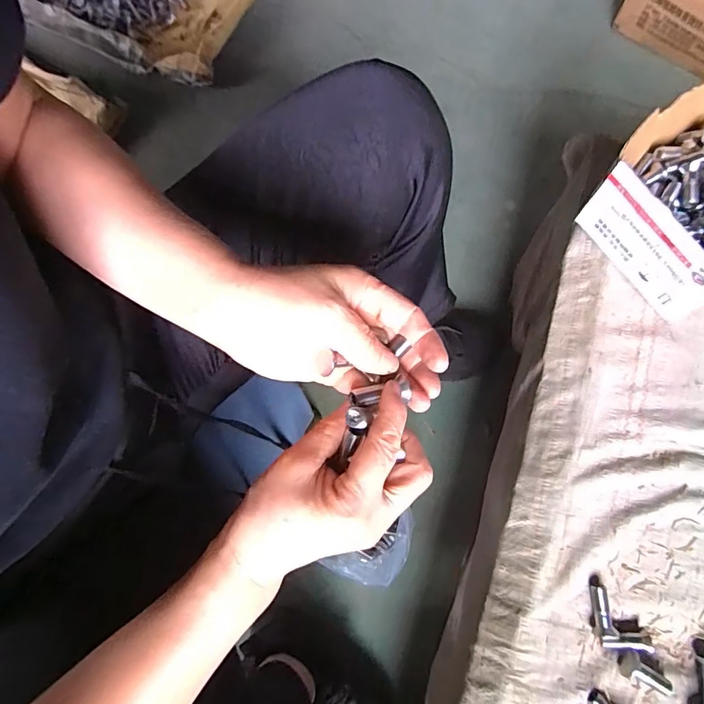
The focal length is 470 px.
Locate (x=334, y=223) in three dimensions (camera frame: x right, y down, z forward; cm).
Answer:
(-1.2, -9.8, 37.1)

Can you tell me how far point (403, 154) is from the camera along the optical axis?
33.6 cm

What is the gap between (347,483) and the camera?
23.6 centimetres

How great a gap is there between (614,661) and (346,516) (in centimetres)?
27.4

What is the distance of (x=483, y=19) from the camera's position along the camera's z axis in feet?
3.045

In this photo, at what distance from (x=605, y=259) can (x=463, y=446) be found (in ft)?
1.155

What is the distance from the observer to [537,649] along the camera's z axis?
1.088 feet

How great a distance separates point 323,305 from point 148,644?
0.628 ft

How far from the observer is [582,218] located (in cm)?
42.2

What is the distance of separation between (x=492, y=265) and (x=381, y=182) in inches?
17.80

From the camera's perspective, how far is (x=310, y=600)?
0.634 meters

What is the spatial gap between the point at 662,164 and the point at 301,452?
0.399 meters

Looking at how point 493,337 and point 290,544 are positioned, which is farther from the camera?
point 493,337

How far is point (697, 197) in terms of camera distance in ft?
1.266

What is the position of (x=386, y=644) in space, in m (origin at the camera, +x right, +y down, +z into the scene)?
(0.048, 0.400, 0.610)

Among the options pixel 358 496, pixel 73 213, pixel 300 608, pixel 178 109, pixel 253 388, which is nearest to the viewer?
pixel 358 496

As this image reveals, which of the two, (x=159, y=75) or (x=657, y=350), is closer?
(x=657, y=350)

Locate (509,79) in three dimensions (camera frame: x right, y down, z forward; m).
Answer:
(0.297, -0.506, 0.889)

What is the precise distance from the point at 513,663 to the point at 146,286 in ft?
1.217

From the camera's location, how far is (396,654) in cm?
60.3

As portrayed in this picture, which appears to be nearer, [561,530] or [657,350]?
[561,530]

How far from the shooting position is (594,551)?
0.345 metres

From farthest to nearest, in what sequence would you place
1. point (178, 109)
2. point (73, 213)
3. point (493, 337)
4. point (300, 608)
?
point (178, 109) > point (493, 337) > point (300, 608) > point (73, 213)
